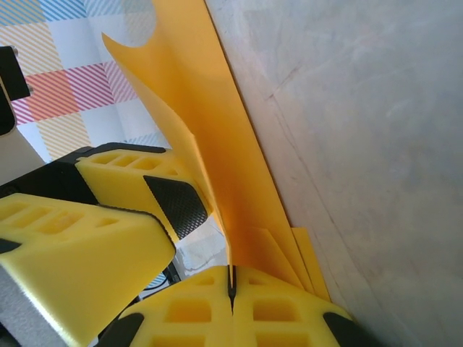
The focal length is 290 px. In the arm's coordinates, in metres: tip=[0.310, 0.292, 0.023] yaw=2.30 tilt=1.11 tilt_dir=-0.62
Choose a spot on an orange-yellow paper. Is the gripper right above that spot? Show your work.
Orange-yellow paper: pixel (179, 75)
Going straight down, the gripper lands at: (232, 281)
Gap right in the image ~ -0.055 m
Gap up in the image ~ 0.050 m
Image right, in the arm's axes = (cos(yaw), sin(yaw)) = (cos(2.30), sin(2.30)) = (-0.666, 0.746)
Image up, in the arm's axes = (-sin(yaw), cos(yaw)) = (-0.746, -0.666)
Move = gap right * image right + gap up * image up = -0.055 * (-0.666, 0.746) + 0.050 * (-0.746, -0.666) = (-0.001, -0.074) m
Goal = tip + move = (0.310, 0.292) + (-0.001, -0.074) = (0.309, 0.218) m
Length of the move = sqrt((-0.001)**2 + (-0.074)**2) = 0.074 m
Lined up (within 0.02 m)? 0.074 >= 0.02, so no
